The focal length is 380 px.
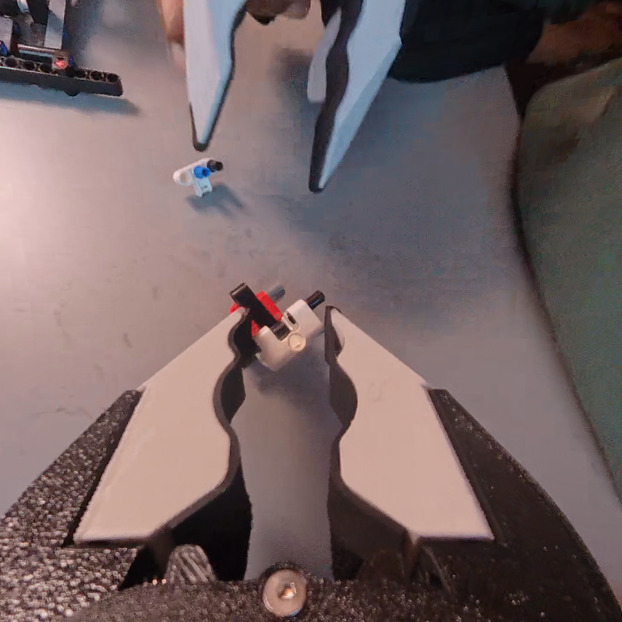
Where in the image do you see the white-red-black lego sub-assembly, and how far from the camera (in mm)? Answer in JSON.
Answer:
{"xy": [279, 328], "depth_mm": 141}

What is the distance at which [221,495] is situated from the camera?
65 millimetres

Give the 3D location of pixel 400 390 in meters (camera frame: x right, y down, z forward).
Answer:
(0.022, 0.021, 0.095)

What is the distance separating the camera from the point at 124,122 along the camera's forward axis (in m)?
0.220

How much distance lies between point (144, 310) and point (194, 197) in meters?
0.071

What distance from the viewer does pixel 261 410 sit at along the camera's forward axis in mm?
170

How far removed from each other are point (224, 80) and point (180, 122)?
102 millimetres

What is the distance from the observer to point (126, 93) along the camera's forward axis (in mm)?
229

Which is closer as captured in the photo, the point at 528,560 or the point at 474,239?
the point at 528,560

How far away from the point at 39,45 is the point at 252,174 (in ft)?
0.432

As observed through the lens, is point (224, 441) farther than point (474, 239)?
No

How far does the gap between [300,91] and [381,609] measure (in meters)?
0.283

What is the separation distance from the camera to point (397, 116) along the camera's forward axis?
278 mm

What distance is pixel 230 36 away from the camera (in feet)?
0.468

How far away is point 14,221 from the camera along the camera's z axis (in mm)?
180

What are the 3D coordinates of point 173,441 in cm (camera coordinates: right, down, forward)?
(-3.0, 2.8, 7.6)

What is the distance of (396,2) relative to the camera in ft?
0.530
